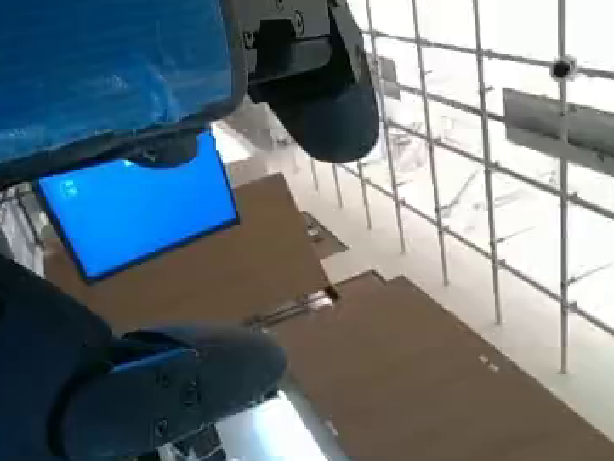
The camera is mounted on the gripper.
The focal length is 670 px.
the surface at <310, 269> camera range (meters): 3.76
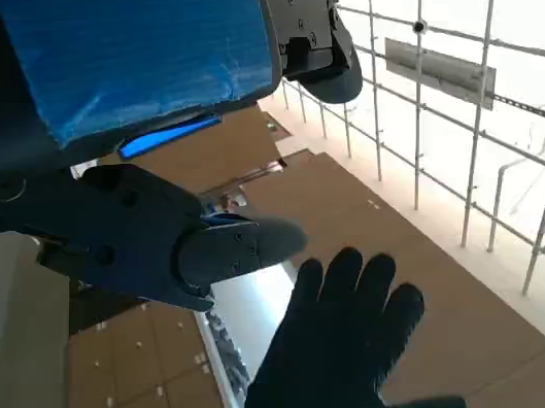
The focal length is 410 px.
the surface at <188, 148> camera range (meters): 3.47
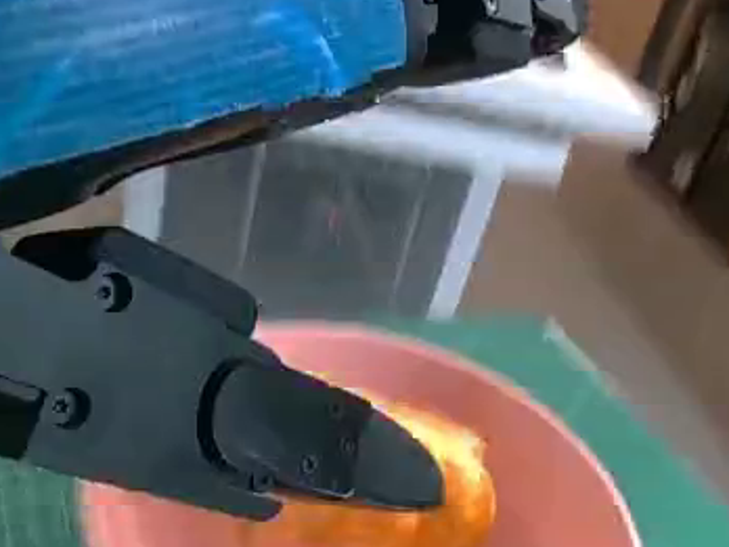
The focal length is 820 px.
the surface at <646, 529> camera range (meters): 0.46
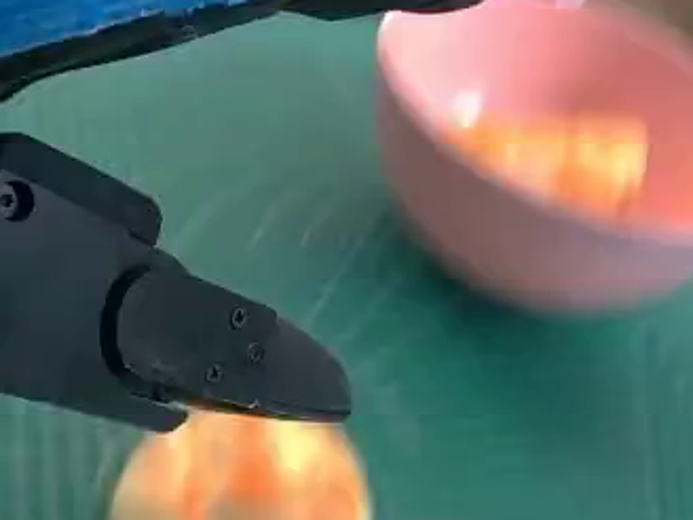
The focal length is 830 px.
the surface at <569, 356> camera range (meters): 0.38
